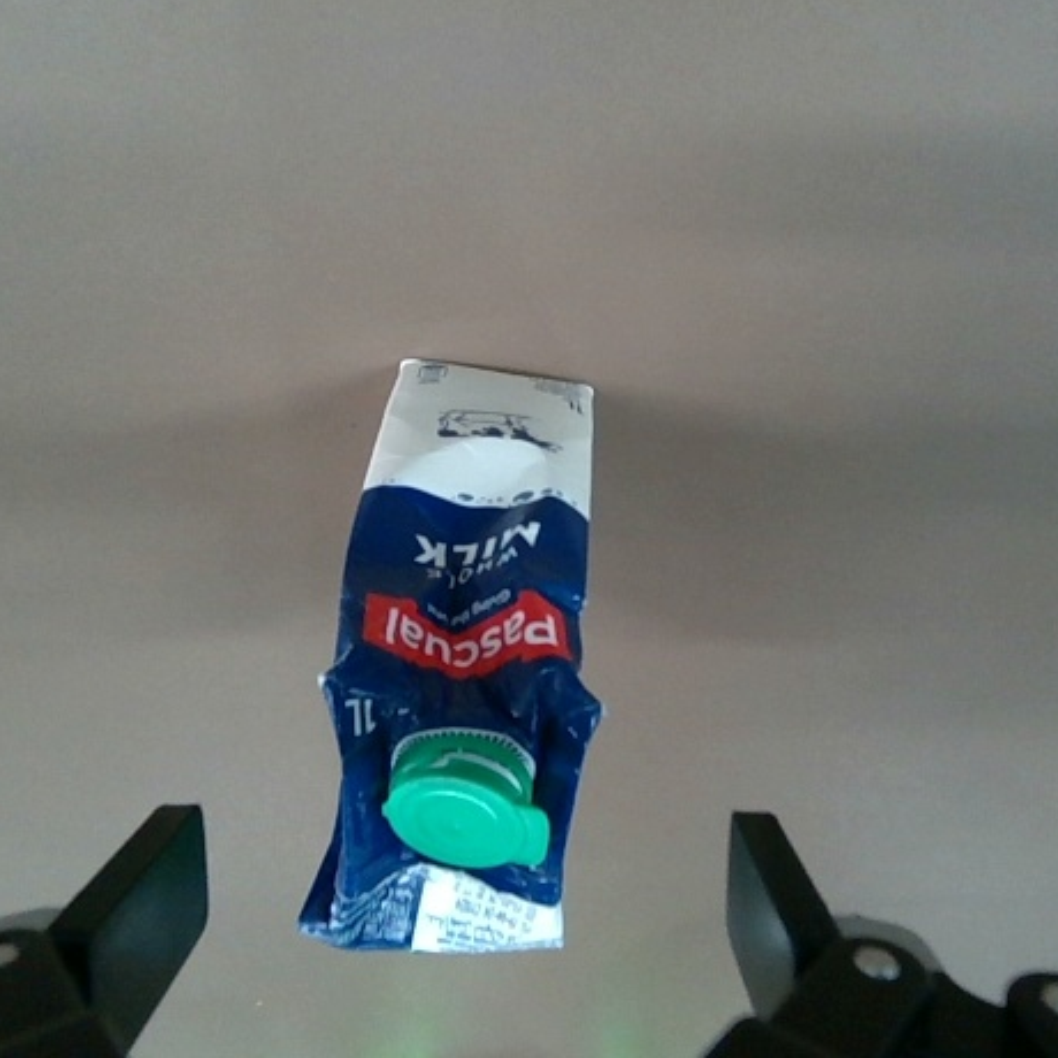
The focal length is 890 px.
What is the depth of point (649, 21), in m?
0.282
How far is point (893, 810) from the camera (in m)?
0.453
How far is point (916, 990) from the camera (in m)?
0.100
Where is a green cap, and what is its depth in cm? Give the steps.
Location: (461, 799)
Opposite edges: (389, 799), (530, 799)
Size in the image = 530 − 389 = 141 px
Physical size ≈ 2.9 cm
Depth = focal length × physical size ÷ size in the image = 890 × 2.9 ÷ 141 = 18.3 cm
